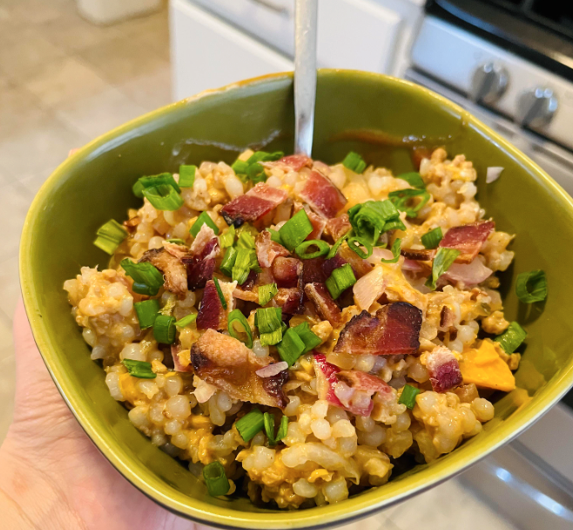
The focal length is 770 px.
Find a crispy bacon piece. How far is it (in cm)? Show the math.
Position in the image: (236, 370)
Endpoints: (194, 343), (286, 401)
Size in pixels = sqrt((286 - 194)^2 + (401 - 343)^2) = 109 px
Physical size: about 2.9 cm
Distance from the camera = focal length * physical size / size in pixels = 770 * 2.9 / 109 = 20.5 cm
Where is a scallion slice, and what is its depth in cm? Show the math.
Position in the image: (143, 276)
Endpoints: (123, 259), (158, 290)
Size in pixels = sqrt((158 - 123)^2 + (290 - 259)^2) = 47 px
Physical size: about 1.4 cm
Distance from the camera = focal length * physical size / size in pixels = 770 * 1.4 / 47 = 22.9 cm
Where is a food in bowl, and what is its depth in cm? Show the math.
Position in the image: (300, 319)
Endpoints: (77, 322), (530, 295)
Size in pixels = sqrt((530 - 77)^2 + (322 - 295)^2) = 454 px
Physical size: about 13.1 cm
Distance from the camera = focal length * physical size / size in pixels = 770 * 13.1 / 454 = 22.2 cm
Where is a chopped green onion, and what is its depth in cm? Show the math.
Position in the image: (374, 220)
Endpoints: (350, 222), (399, 217)
Size in pixels = sqrt((399 - 350)^2 + (222 - 217)^2) = 49 px
Physical size: about 1.5 cm
Distance from the camera = focal length * physical size / size in pixels = 770 * 1.5 / 49 = 23.6 cm
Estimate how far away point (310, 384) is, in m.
0.212
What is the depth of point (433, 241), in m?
0.242
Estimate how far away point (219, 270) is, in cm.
23.2
